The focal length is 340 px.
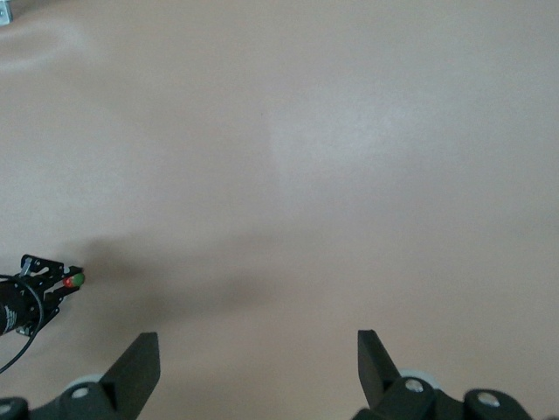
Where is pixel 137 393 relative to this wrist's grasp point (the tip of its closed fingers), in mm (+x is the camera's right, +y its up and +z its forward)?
(-43, -9, -38)

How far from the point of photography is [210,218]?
23.94 inches

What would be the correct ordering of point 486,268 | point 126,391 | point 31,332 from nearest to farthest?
1. point 126,391
2. point 31,332
3. point 486,268

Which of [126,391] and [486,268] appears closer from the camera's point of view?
[126,391]

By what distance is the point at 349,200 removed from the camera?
0.594 metres

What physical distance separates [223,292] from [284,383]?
209 millimetres

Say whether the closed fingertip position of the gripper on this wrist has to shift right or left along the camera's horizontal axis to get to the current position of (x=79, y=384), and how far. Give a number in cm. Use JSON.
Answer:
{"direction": "left", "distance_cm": 5.3}

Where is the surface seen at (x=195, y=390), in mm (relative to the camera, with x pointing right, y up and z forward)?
(-165, -342, 642)

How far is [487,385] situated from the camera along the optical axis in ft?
2.022

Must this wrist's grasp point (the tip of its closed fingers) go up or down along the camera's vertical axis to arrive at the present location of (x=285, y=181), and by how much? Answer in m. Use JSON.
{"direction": "up", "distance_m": 0.112}

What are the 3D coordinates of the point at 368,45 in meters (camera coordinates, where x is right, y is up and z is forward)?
(0.146, 0.280, 0.566)

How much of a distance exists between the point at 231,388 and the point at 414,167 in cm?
52.6

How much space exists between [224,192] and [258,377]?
13.86 inches

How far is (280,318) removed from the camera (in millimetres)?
621

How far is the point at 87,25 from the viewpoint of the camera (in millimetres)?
584

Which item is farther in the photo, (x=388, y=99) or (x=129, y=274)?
(x=129, y=274)

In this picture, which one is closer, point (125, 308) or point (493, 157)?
point (493, 157)

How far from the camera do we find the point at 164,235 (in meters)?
0.615

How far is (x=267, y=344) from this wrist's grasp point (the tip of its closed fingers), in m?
0.500

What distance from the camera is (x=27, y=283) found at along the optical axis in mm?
502

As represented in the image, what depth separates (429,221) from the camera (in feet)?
1.939

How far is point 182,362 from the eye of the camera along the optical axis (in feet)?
2.090

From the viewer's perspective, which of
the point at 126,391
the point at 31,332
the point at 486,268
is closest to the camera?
the point at 126,391

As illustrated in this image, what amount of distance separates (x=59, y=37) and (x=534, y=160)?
85.1 cm

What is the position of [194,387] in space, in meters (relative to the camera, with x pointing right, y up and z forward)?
(-0.167, -0.335, 0.641)

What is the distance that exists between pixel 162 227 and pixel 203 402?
1.126 feet

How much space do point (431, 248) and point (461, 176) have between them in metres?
0.134
